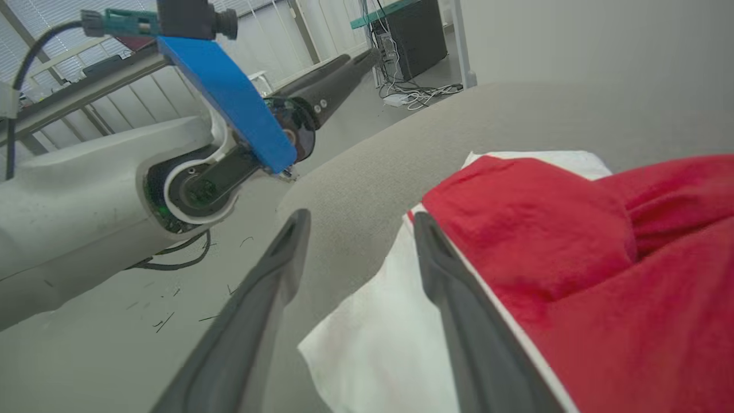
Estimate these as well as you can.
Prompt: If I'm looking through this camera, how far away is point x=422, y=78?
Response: 1917 mm

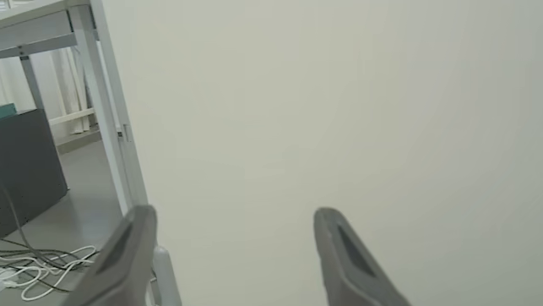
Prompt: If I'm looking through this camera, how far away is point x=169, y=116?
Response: 735 mm

